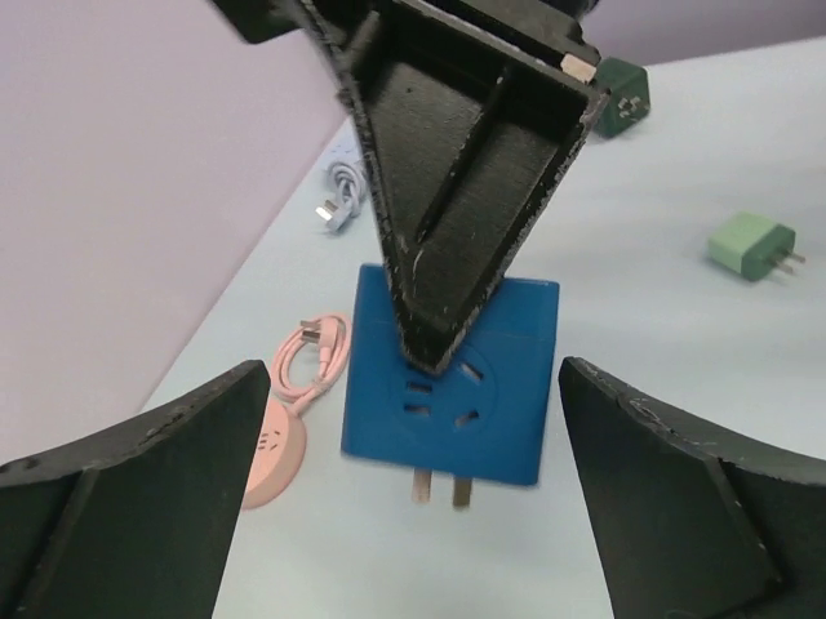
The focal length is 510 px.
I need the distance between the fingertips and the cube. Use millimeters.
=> 13
